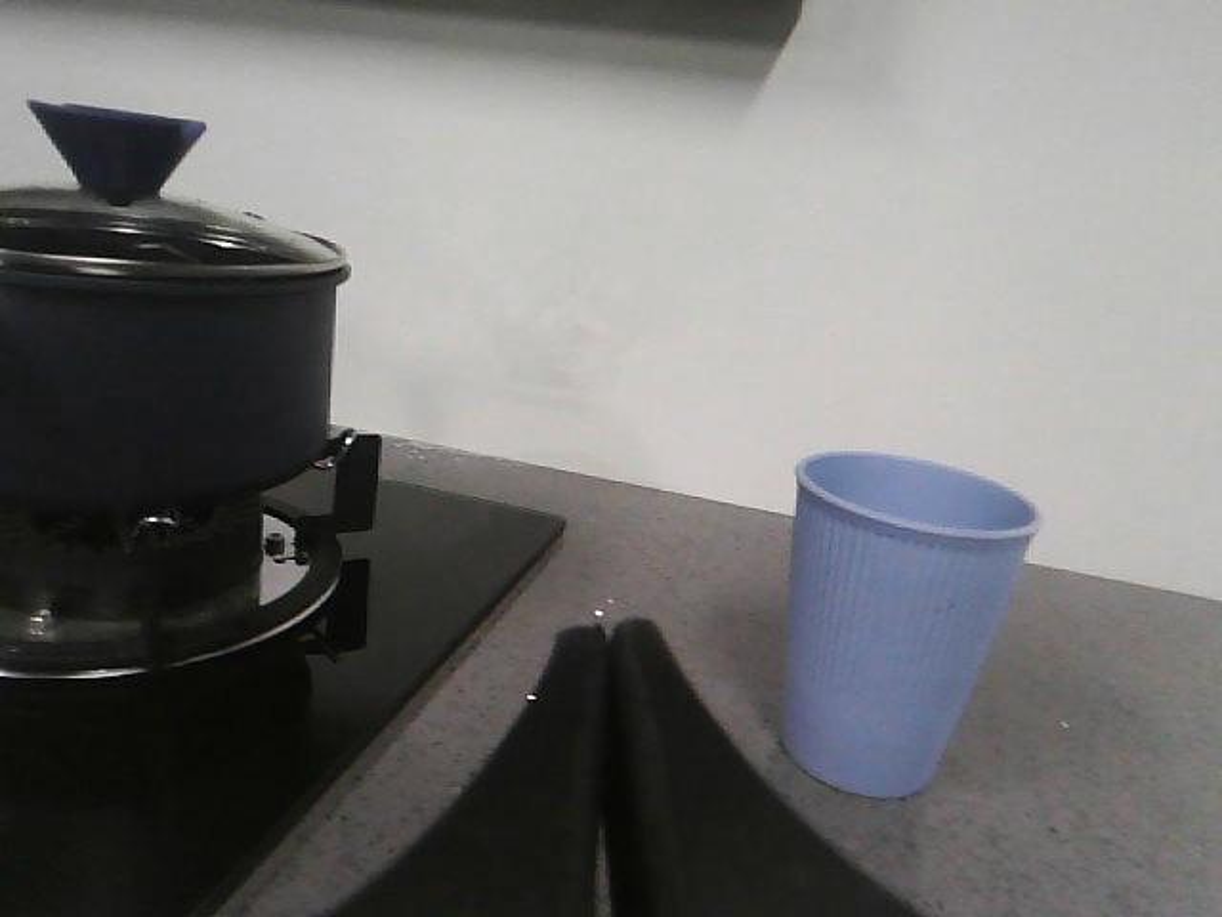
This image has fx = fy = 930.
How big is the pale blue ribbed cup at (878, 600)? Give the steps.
True size ≈ 12.1 cm
Endpoints: (813, 774), (930, 463)
Apparent size = sqrt((930 - 813)^2 + (774 - 463)^2) = 332 px
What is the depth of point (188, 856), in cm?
25.9
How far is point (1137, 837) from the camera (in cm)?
32.5
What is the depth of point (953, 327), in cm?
56.3
